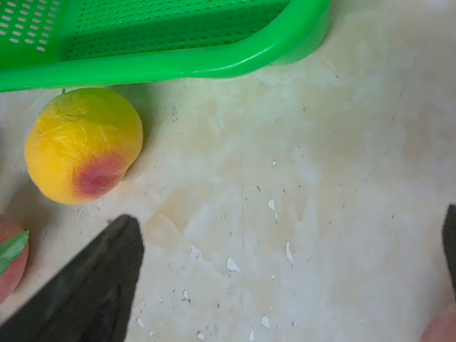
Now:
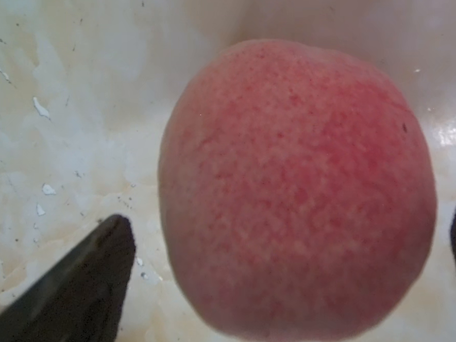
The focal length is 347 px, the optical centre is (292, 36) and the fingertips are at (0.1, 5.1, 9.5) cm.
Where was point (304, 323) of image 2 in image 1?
out of view
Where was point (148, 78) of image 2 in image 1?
[377, 275]
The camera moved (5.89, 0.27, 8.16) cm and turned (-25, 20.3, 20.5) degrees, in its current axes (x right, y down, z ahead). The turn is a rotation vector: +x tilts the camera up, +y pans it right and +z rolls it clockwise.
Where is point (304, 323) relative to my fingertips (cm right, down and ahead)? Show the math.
Same point in image 1: out of view, so can't triangulate
Estimated depth ~ 7.7 cm
Right of the camera ~ 0.3 cm
Down from the camera ~ 6.0 cm
Offset = (right, down, depth) - fingertips = (0.3, 6.0, 7.7) - (0.1, 5.1, 9.5) = (0.2, 0.9, -1.8) cm
Between the fingers? yes
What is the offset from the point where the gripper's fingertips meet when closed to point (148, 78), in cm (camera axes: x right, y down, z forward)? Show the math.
Same point in image 1: (377, 275)
Lens distortion: small
Corrected for the turn = (377, 275) rotated by (25, -20.3, -20.5) degrees = (289, 75)
Shift in x = 289 - 148 = 141 px
Pixels from centre = 289 - 292 = -3 px
Depth = (focal length * move right - pixels from centre * move ahead) / shift = (347 * 5.89 - (-3) * 8.16) / 141 = (2043.83 - (-24.48)) / 141 = 2068.31 / 141 = 14.7 cm
Right of the camera = (x - centre x) * depth / focal length = (148 - 292) * 14.7 / 347 = -6.1 cm
Down from the camera = (y - centre y) * depth / focal length = (78 - 36) * 14.7 / 347 = 1.8 cm
Offset = (right, down, depth) - fingertips = (-6.1, 1.8, 14.7) - (0.1, 5.1, 9.5) = (-6.2, -3.3, 5.2) cm
Between the fingers? no
